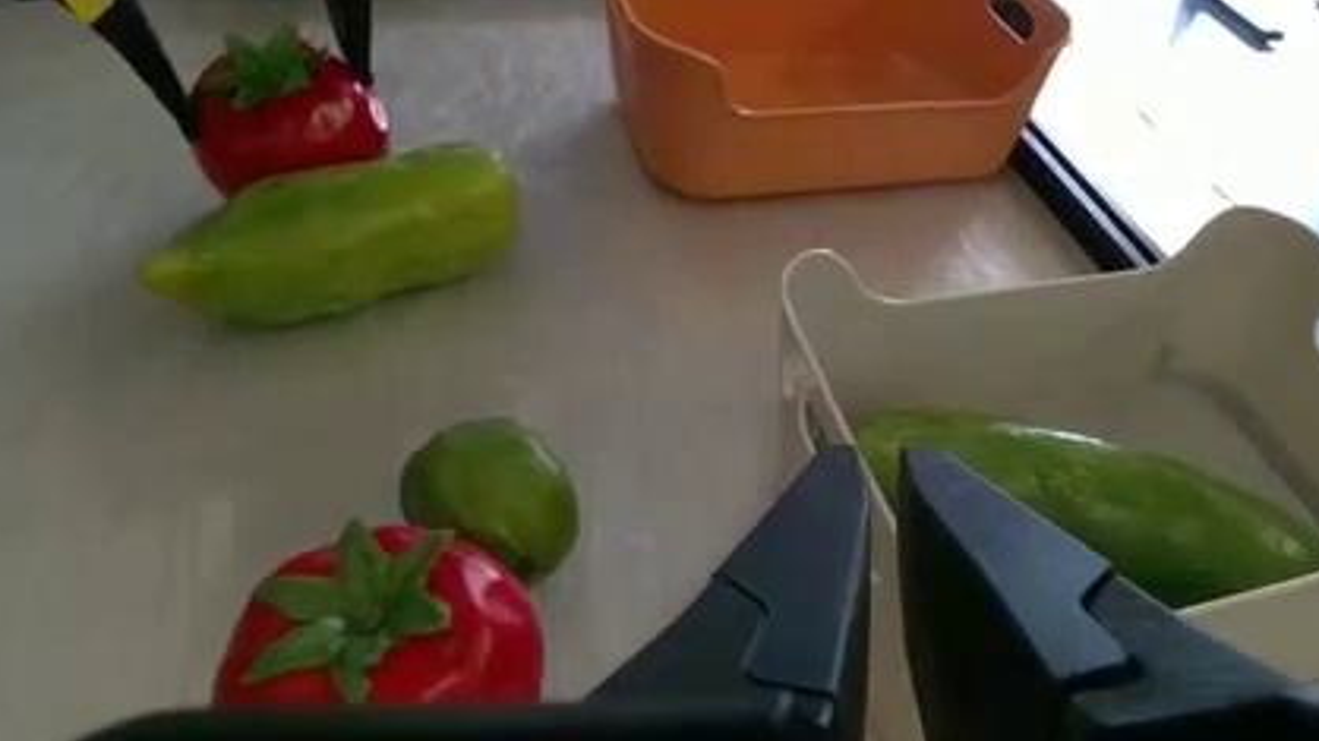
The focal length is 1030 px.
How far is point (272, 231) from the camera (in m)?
0.34
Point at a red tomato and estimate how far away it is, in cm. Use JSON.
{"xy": [364, 632], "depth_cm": 21.0}
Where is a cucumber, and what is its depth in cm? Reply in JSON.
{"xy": [345, 234], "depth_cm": 34.7}
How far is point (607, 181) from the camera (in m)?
0.46
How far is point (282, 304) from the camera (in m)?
0.34
